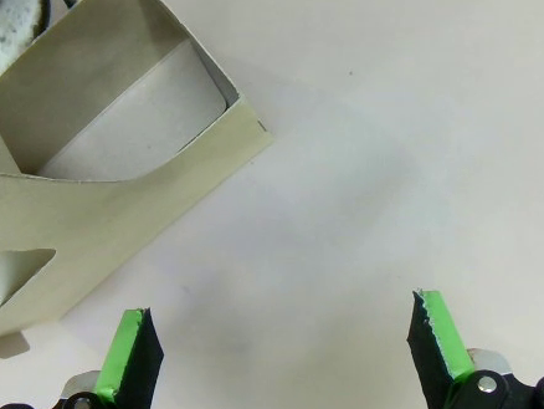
Are the camera and point (250, 133) separated by more than 38 cm? Return JSON.
Answer:
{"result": false}
What depth would a depth sensor at the camera report for point (252, 352), in cm? Return JSON.
Answer:
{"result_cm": 23.8}
Please estimate how far point (180, 310) lies from point (312, 241). Answer in cm. Return JSON.
Answer:
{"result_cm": 8.3}
In the actual world, point (252, 352) is how far from point (189, 349), in cm? Return JSON.
Answer:
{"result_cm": 3.6}
Checking: how far is point (250, 133) from point (311, 374), in cm? Return JSON.
Answer:
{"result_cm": 13.2}
Depth to point (312, 241), please. Answer in cm. Return JSON.
Answer:
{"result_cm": 23.6}
Where along the depth axis is point (311, 374), counting from the camera, in cm? Return JSON.
Answer:
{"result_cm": 23.3}
How far back from the lens is point (189, 349), in cm? Return JSON.
Answer:
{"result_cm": 24.3}
